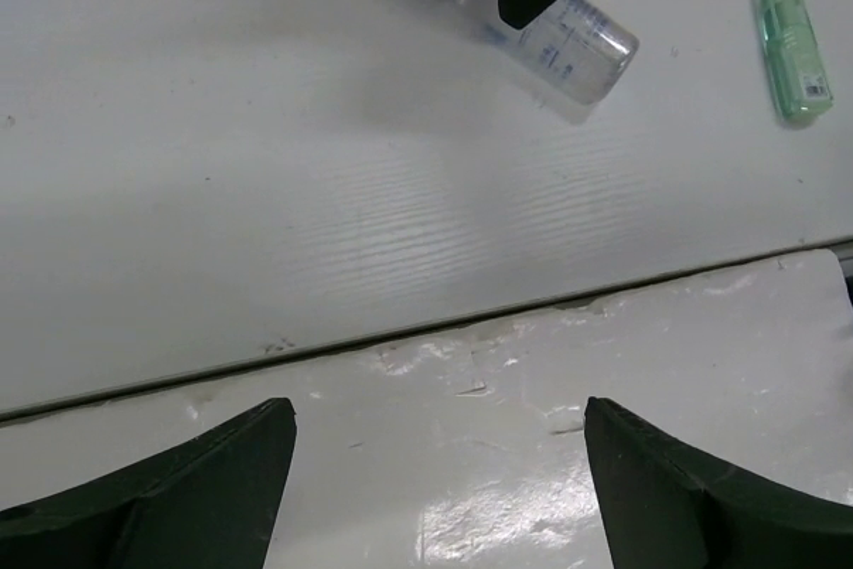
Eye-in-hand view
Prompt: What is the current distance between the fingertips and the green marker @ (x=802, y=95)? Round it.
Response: The gap is 28 centimetres.

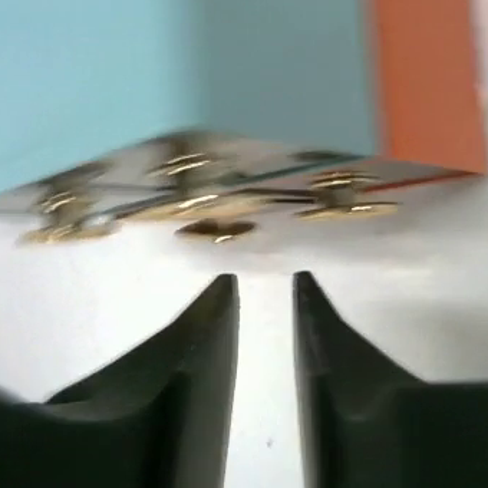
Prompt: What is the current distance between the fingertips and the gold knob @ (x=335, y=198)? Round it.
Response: The gap is 6 centimetres.

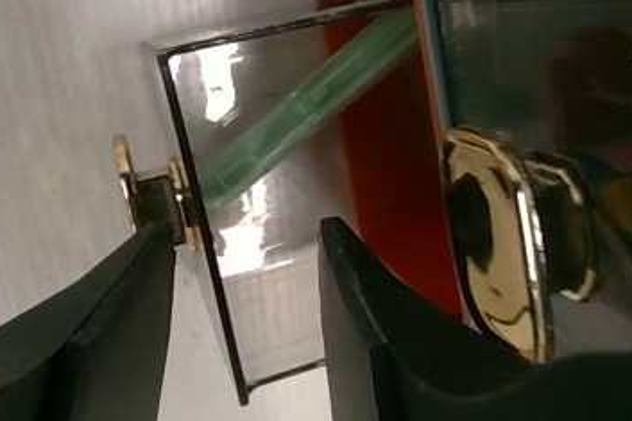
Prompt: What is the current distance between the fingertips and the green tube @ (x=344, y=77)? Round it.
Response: The gap is 6 centimetres.

